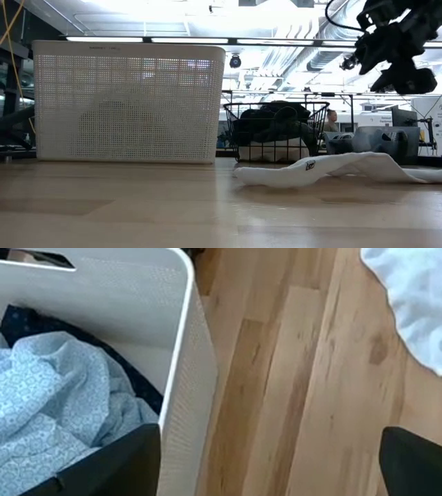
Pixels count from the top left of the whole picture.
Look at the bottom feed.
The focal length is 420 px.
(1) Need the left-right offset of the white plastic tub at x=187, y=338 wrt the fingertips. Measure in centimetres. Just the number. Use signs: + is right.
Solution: -4
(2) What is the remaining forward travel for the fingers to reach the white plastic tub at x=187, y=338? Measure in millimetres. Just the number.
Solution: 160
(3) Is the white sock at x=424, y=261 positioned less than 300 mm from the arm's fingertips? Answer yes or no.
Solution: no
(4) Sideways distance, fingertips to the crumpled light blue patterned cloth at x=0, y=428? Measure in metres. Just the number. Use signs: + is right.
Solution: -0.16
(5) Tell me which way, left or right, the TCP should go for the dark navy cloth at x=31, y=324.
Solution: left
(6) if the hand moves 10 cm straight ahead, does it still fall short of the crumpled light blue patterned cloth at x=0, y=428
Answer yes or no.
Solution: yes
